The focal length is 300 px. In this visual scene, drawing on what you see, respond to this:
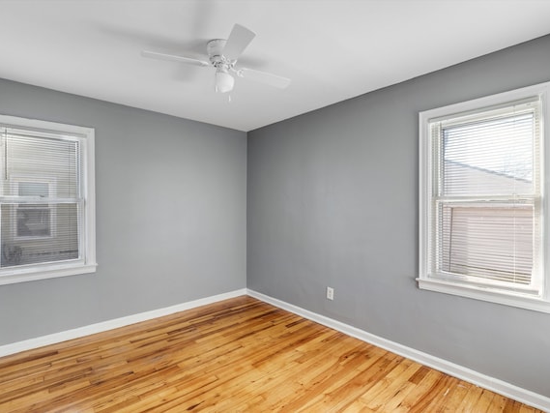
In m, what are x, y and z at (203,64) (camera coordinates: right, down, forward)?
(-0.48, -0.96, 2.02)

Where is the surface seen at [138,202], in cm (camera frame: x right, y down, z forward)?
(-160, -4, 350)

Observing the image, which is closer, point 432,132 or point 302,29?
point 302,29

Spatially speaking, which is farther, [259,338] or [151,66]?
[259,338]

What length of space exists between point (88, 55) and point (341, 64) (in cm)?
196

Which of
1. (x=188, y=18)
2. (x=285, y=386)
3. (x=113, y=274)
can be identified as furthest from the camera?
(x=113, y=274)

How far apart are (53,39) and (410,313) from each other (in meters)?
3.51

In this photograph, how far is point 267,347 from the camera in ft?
9.48

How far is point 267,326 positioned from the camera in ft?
11.1

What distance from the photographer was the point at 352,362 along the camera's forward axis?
2616 millimetres

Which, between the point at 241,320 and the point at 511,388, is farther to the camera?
the point at 241,320

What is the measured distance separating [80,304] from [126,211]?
3.46 feet

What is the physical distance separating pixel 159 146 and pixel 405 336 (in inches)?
133

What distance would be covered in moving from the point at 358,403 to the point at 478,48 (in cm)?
268

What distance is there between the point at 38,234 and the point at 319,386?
2.92 meters

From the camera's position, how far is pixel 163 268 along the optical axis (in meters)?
3.70

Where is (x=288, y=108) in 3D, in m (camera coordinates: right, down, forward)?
(0.16, -1.15, 3.50)

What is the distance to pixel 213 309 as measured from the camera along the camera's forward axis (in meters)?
3.91

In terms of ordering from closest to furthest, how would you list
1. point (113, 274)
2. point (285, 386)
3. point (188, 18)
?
1. point (188, 18)
2. point (285, 386)
3. point (113, 274)

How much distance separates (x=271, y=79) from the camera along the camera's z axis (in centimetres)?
222

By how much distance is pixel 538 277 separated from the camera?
201cm

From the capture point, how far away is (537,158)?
2015 millimetres

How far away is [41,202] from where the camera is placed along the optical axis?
2.89 meters
